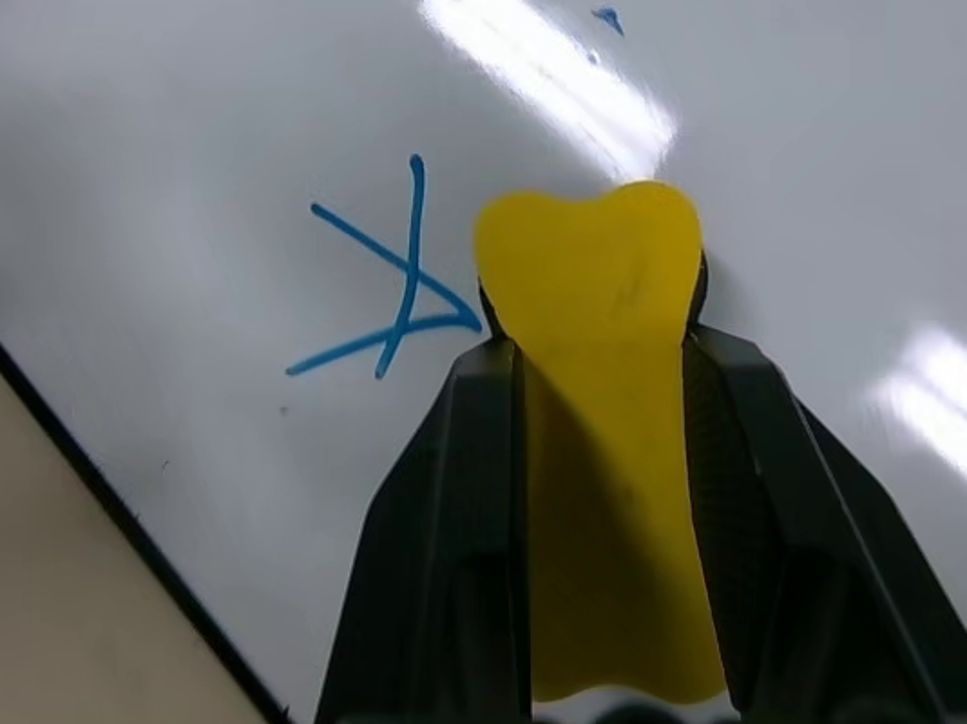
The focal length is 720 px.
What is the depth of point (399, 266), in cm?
13.5
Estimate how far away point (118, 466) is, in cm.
14.9
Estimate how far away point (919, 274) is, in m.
0.114
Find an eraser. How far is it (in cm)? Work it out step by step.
Location: (600, 402)
Edges: (584, 199), (630, 686)
Size in the image = sqrt((630 - 584)^2 + (686 - 199)^2) = 489 px
True size: about 6.3 cm
Distance from the camera = focal length * true size / size in the image = 720 * 6.3 / 489 = 9.3 cm
